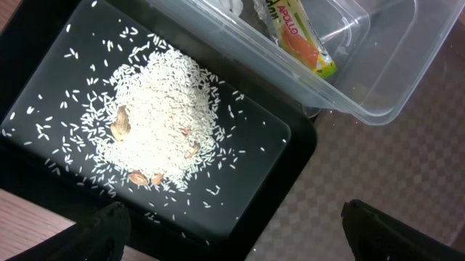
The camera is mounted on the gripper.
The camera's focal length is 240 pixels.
1. Distance from the jaw tips to the black tray seen at (x=33, y=30) along the approach axis (cm)? Leave out the unit.
14.4
2. What left-right and up-down translation of the end effector aligns it with the black tray seen at (x=33, y=30), leaving depth alone (cm)?
17.0 to the left and 6.2 up
